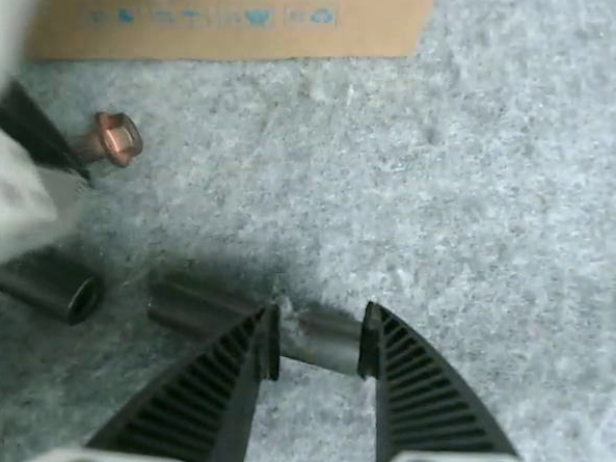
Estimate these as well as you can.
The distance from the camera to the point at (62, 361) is 6in.
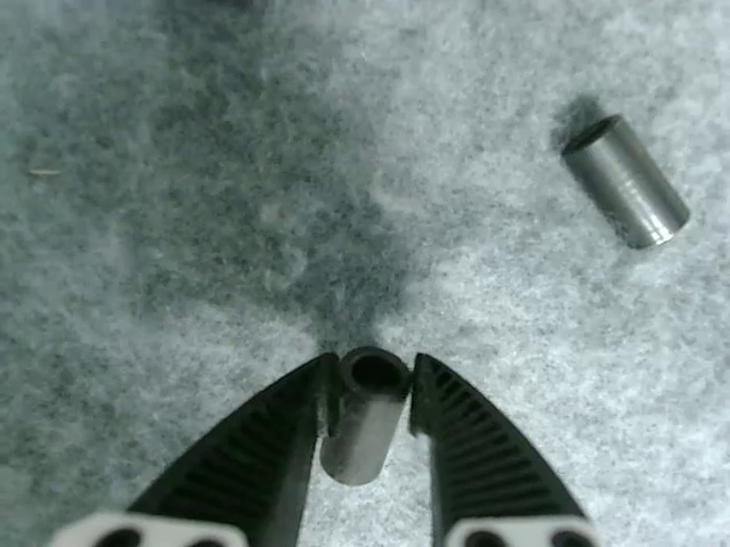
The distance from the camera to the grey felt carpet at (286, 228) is 5in.
